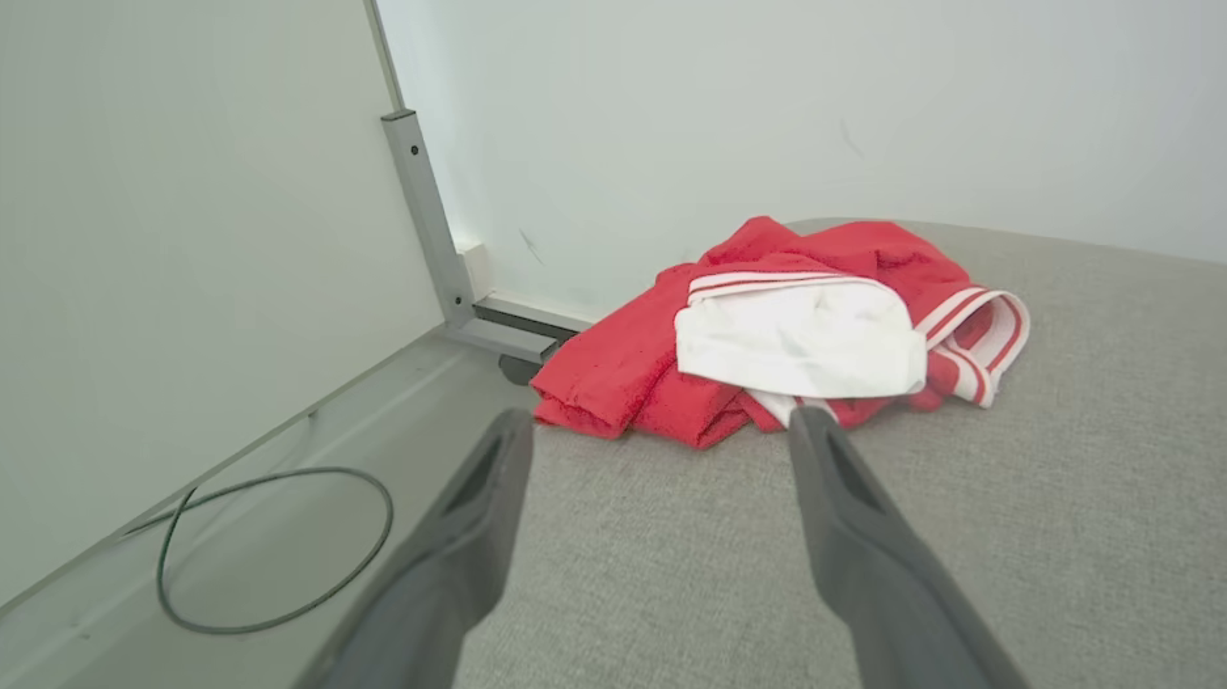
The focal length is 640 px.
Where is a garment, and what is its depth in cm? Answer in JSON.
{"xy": [785, 313], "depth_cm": 28.4}
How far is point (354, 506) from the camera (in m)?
0.745
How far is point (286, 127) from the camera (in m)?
0.683
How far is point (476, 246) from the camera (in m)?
0.936
